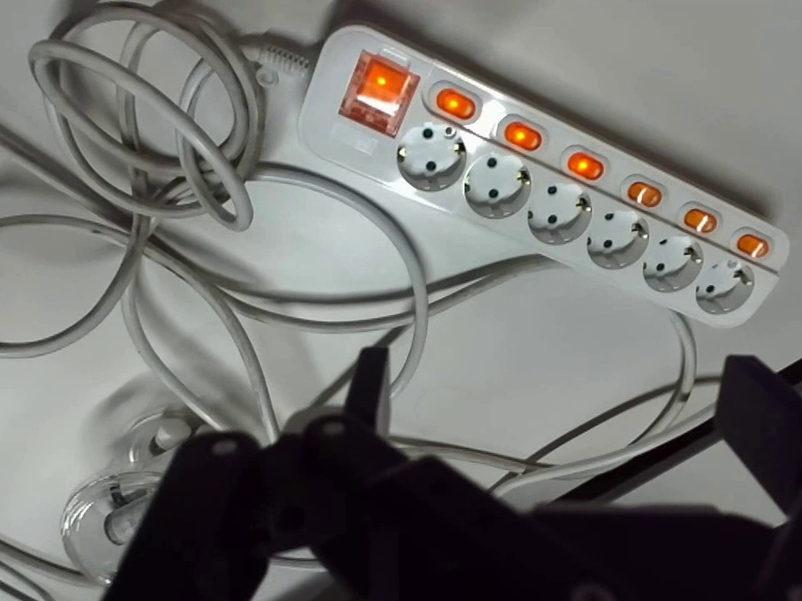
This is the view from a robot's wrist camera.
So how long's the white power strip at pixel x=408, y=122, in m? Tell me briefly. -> About 0.311 m, I think.
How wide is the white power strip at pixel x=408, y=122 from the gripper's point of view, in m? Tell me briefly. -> Approximately 0.072 m.
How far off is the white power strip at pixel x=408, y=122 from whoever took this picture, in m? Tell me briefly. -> Around 0.330 m.
